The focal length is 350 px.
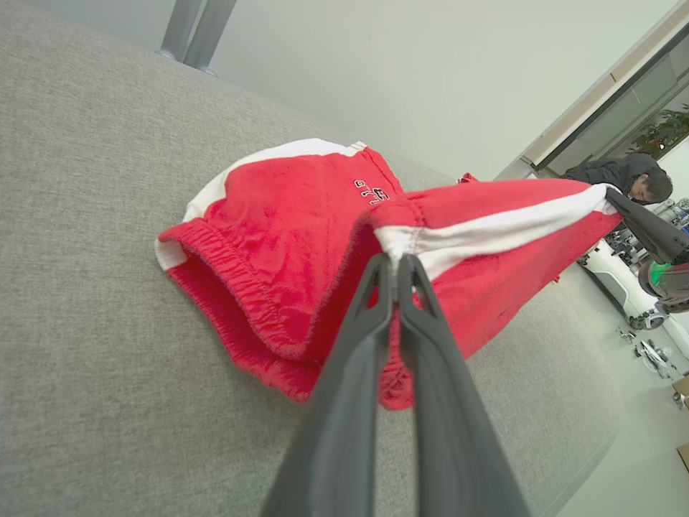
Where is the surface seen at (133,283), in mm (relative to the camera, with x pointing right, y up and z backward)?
(-104, -12, -183)

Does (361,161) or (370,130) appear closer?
(361,161)

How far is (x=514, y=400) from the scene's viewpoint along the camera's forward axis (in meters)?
0.31

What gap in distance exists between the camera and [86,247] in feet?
0.59

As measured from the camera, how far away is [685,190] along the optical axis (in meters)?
3.08

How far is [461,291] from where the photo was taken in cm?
12.5

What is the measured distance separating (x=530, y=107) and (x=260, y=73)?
77.1 centimetres

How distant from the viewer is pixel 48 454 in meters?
0.13

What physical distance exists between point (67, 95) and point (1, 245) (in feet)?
0.42

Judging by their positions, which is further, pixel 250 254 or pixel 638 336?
pixel 638 336

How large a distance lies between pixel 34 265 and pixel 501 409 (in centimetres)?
32.6

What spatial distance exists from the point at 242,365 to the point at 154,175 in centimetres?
13.7

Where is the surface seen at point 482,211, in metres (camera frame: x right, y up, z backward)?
(0.050, 0.017, -0.121)

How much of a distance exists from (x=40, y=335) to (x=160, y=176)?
0.12 meters

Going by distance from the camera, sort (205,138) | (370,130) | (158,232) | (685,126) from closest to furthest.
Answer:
(158,232) < (205,138) < (370,130) < (685,126)

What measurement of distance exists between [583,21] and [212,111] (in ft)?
3.18

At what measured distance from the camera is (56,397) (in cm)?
14.3

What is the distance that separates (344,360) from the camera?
6.9 cm

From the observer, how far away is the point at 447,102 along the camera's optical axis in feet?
2.83

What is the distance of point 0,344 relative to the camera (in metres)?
0.14

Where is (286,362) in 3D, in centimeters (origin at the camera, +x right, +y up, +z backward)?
(-2.8, -5.1, -17.7)

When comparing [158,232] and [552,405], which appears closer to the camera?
[158,232]

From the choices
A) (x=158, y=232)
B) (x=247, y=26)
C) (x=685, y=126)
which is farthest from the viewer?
(x=685, y=126)
